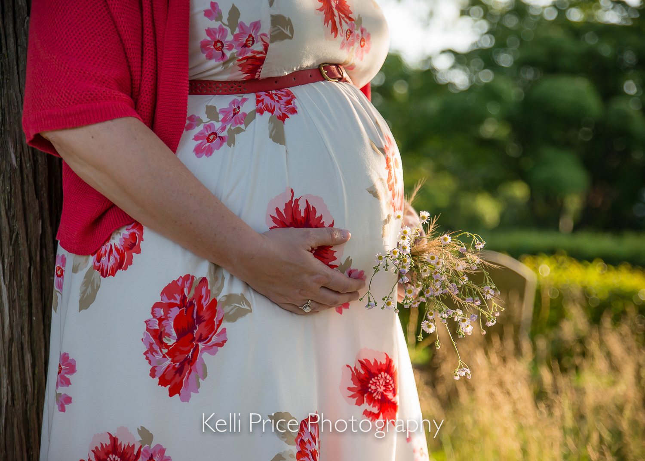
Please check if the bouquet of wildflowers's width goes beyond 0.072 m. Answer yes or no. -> yes
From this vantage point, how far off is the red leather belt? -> about 0.759 m
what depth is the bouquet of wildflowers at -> about 0.793 m
